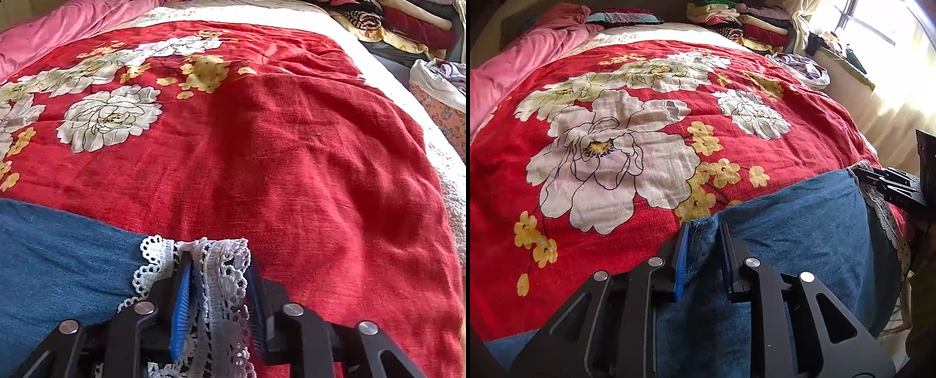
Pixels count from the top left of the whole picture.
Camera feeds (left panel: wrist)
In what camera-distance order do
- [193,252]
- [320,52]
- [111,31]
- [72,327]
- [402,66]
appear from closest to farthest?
[72,327], [193,252], [320,52], [111,31], [402,66]

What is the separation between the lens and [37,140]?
19.3 centimetres

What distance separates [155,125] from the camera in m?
0.20

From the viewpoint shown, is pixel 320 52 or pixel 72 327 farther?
pixel 320 52

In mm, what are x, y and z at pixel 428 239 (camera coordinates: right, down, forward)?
(129, 31, 125)

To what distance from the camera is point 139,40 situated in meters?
0.41

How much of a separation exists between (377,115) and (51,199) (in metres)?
0.25

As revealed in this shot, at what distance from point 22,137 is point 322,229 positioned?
293mm

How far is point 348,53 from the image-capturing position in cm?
37.0

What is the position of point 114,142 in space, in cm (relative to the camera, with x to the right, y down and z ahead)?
(-9.7, -4.0, 19.0)

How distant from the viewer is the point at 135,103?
0.23m

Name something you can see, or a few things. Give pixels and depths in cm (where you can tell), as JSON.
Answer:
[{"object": "pink duvet", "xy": [16, 53]}, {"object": "cloth-filled basket", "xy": [462, 102]}, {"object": "blue sheet", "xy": [16, 265], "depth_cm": 9.7}, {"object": "white lace hem", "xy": [216, 299]}]

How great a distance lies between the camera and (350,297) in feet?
0.35

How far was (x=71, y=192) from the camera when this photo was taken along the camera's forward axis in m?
0.15

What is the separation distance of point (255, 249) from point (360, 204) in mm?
75

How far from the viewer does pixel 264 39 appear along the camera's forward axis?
0.39m

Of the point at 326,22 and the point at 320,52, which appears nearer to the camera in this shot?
the point at 320,52

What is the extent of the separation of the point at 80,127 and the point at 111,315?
187mm
